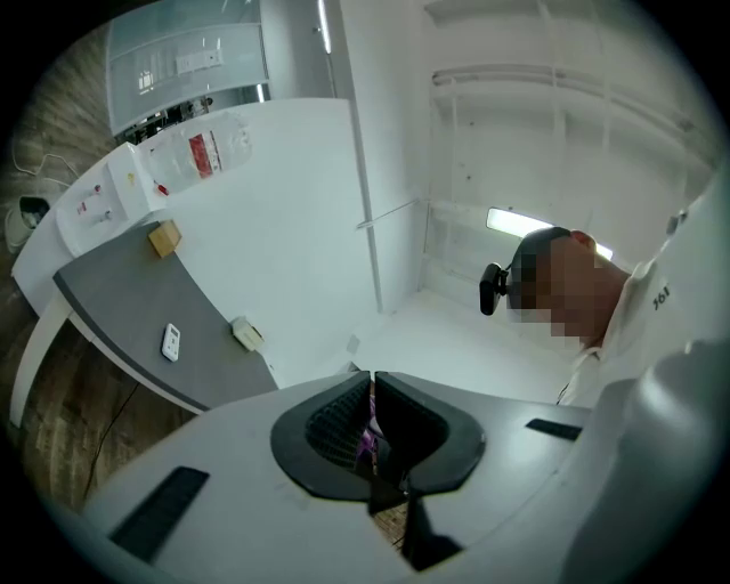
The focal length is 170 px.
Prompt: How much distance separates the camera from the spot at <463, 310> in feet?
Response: 8.2 ft.

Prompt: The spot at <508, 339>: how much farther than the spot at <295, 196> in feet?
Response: Roughly 3.4 ft farther from the camera.

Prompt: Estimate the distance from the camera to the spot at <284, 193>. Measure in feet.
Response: About 3.1 ft from the camera.

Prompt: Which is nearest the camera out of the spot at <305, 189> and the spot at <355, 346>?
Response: the spot at <305, 189>

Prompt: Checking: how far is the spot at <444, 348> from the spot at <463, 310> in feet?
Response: Roughly 2.6 ft.

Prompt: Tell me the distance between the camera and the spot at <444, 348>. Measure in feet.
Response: Close to 6.9 ft.

